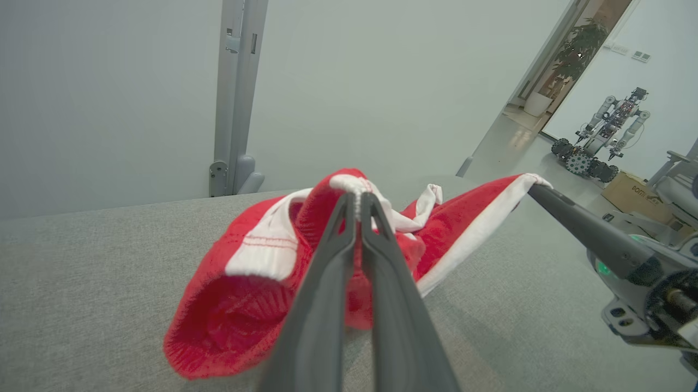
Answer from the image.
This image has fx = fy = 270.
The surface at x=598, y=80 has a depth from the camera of 2622 mm.
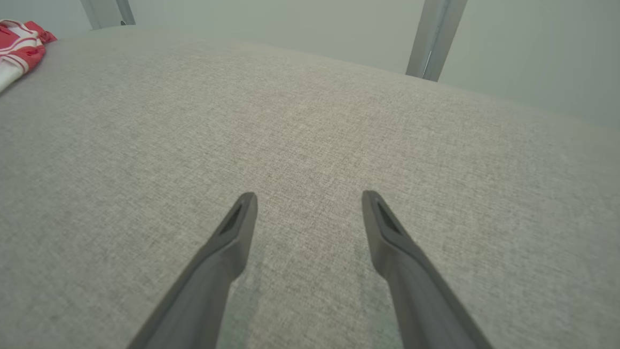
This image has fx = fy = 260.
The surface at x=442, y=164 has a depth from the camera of 166 mm.
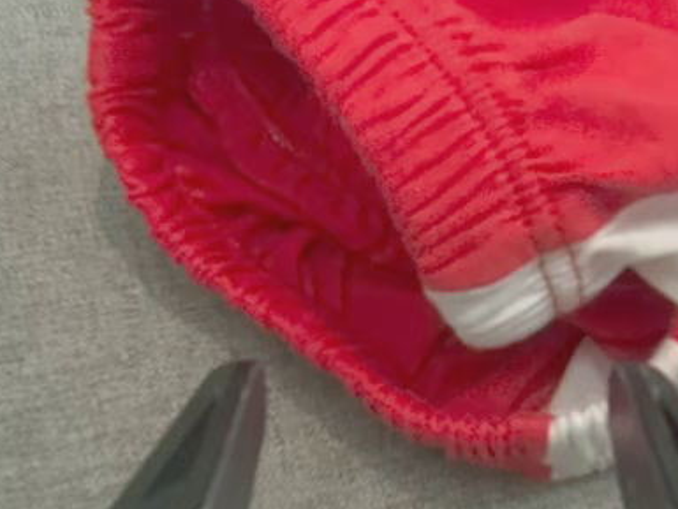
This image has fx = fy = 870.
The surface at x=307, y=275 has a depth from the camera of 133 mm.
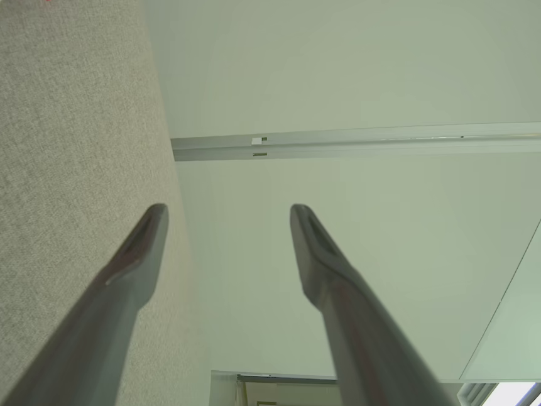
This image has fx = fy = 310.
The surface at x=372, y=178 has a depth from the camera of 702 mm.
